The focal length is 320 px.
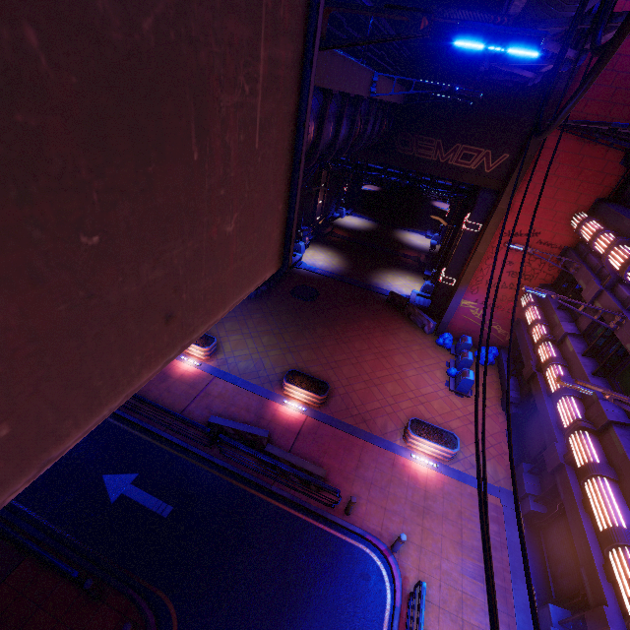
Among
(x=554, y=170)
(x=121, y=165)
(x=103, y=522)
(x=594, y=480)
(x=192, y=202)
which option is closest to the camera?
(x=121, y=165)

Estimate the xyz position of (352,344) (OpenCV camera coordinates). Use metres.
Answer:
(2.33, 1.79, 19.38)

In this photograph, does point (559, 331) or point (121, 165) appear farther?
point (559, 331)

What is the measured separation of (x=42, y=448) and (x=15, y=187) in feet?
3.22

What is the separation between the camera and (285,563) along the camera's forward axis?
10.2 metres

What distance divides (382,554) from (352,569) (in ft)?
3.80

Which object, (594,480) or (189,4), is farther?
(594,480)

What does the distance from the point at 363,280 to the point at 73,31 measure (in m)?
26.0

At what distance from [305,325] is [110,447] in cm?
1167

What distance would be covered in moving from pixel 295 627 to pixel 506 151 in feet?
72.7

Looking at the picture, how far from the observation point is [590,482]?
903 cm

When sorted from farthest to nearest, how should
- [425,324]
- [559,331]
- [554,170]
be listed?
[425,324]
[554,170]
[559,331]

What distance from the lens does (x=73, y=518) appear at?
1027 centimetres

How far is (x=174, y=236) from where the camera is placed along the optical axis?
5.04 feet

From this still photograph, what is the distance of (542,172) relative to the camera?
15.2 meters

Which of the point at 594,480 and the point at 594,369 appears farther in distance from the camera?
the point at 594,369

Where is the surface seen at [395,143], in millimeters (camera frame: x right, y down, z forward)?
(4692, -10046, 18422)

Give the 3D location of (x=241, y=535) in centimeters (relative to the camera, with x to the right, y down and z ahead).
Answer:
(-247, 742, 1062)

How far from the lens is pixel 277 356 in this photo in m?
17.5

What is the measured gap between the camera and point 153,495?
11156mm

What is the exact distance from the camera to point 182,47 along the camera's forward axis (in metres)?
1.23

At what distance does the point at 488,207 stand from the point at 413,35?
18.7m

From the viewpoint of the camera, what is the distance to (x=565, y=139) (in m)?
14.3
